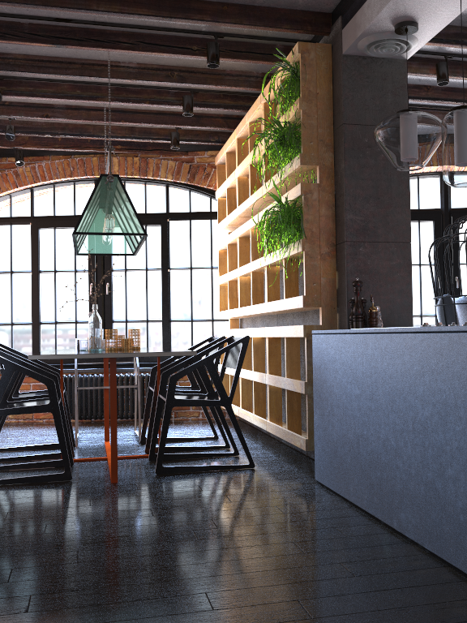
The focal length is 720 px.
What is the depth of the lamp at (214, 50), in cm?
454.2
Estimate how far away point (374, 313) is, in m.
3.94
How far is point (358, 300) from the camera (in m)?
3.90
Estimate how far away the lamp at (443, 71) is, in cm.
494.5
